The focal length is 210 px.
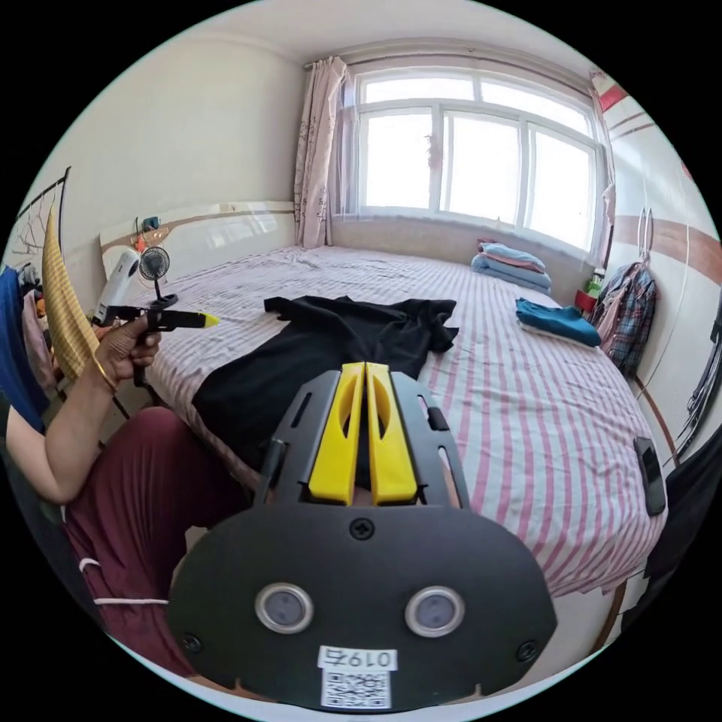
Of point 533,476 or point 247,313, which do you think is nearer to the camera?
point 533,476

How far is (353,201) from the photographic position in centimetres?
228.6

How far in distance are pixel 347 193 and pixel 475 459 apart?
3146mm

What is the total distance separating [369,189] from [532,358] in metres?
2.943

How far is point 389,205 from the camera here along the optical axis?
89.12 inches

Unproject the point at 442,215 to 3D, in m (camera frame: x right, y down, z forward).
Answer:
(0.919, -1.760, 1.979)

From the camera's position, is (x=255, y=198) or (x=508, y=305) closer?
(x=508, y=305)

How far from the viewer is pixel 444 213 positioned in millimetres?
2033

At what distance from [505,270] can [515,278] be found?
11.4 centimetres

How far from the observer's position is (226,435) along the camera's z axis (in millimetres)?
367

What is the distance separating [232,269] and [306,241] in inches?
47.49

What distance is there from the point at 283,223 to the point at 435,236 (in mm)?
1827

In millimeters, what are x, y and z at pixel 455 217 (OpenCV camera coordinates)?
(1043, -1696, 1911)

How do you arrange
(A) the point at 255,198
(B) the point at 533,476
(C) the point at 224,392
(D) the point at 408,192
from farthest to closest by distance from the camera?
(D) the point at 408,192
(A) the point at 255,198
(C) the point at 224,392
(B) the point at 533,476

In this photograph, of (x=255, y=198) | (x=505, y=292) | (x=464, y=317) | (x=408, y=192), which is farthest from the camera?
(x=408, y=192)

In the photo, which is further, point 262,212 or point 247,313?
point 262,212

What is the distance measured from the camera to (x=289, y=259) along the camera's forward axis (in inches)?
68.96

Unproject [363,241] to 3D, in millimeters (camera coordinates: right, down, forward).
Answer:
(8, -1577, 2365)

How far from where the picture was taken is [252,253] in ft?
6.386

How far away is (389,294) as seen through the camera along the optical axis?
964mm

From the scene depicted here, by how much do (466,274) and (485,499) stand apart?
1.627 metres

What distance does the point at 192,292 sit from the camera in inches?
43.41

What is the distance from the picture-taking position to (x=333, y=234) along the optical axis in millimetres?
2455
